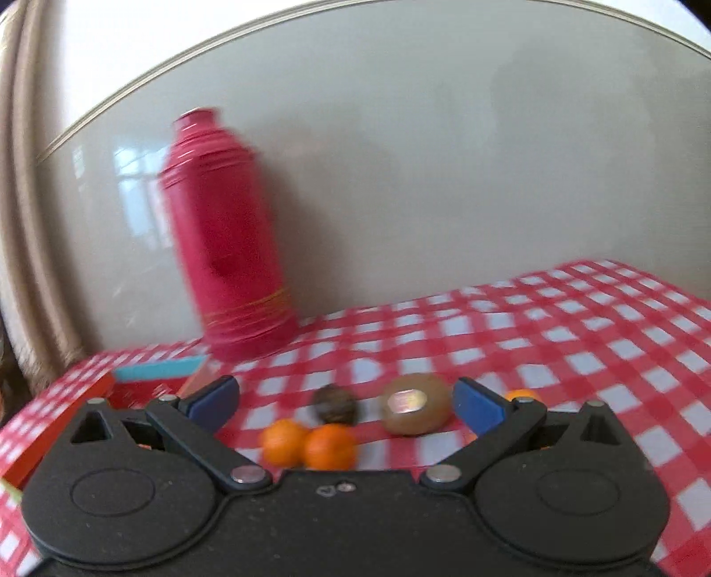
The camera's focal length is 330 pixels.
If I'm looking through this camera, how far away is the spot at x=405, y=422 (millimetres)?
225
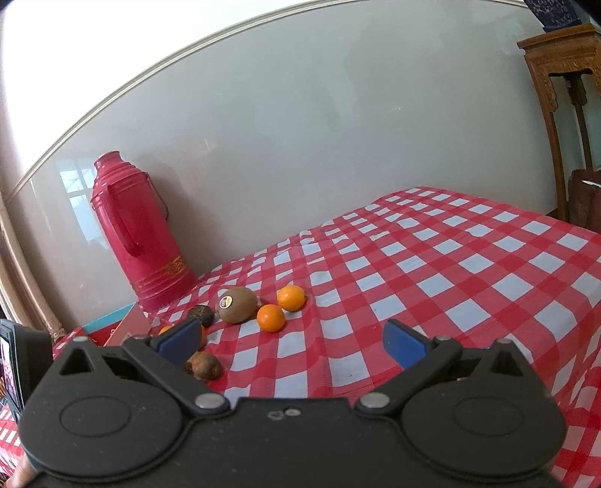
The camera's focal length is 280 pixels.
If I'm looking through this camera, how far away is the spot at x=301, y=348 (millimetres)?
262
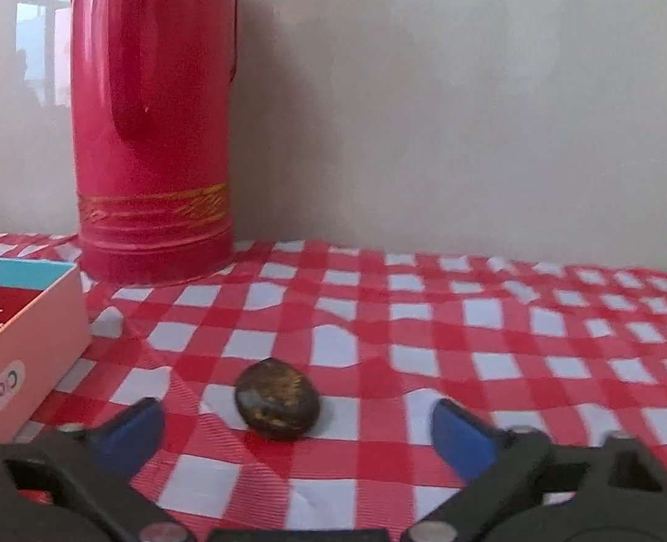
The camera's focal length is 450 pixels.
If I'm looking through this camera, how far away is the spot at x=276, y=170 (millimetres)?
471
